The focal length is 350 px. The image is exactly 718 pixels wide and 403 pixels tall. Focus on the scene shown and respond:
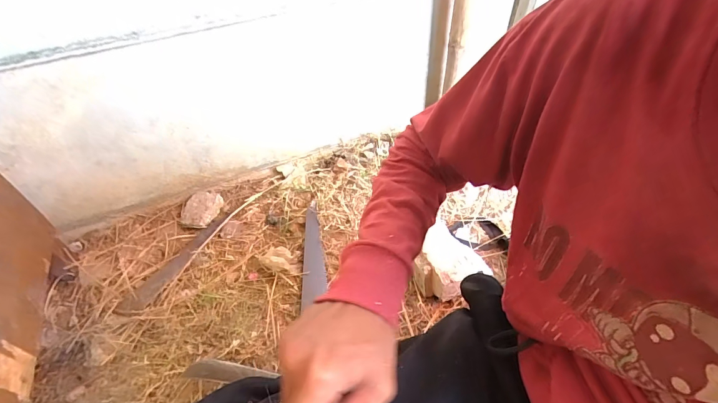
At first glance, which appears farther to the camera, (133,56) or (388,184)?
(133,56)

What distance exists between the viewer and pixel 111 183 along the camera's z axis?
2.853 ft

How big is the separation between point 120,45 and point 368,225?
680 mm

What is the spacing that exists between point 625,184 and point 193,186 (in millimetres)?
982

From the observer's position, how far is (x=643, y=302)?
0.220m

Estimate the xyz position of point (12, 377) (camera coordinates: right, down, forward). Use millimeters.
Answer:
(-523, 265, 531)

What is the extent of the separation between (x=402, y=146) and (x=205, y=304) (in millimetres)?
609

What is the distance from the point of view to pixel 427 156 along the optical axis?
0.370 m

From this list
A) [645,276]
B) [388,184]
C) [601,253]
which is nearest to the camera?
[645,276]

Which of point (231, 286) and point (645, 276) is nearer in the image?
point (645, 276)

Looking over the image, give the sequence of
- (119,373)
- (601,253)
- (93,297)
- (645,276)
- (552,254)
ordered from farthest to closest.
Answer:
(93,297), (119,373), (552,254), (601,253), (645,276)

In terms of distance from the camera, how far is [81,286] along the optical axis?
824 millimetres

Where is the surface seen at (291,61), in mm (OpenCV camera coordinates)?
(-148, -307, 770)

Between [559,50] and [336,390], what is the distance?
25.9cm

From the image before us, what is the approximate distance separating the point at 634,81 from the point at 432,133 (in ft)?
0.610

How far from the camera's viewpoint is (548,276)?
28.2 cm

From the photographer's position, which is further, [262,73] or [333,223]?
[333,223]

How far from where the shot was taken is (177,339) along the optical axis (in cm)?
71.7

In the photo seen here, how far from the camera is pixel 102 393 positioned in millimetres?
684

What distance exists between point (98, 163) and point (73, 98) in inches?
6.69

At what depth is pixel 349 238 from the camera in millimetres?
888

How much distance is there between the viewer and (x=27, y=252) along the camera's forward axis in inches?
27.56

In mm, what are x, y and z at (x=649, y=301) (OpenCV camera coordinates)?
(178, 61, 216)
